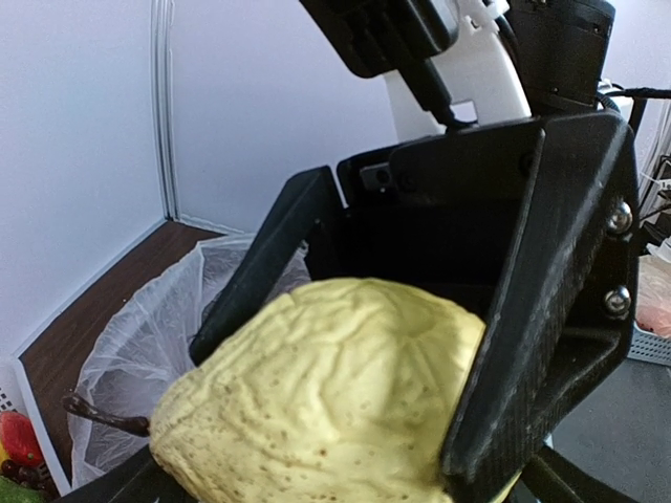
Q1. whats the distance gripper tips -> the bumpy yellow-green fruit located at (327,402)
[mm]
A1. Around 52 millimeters

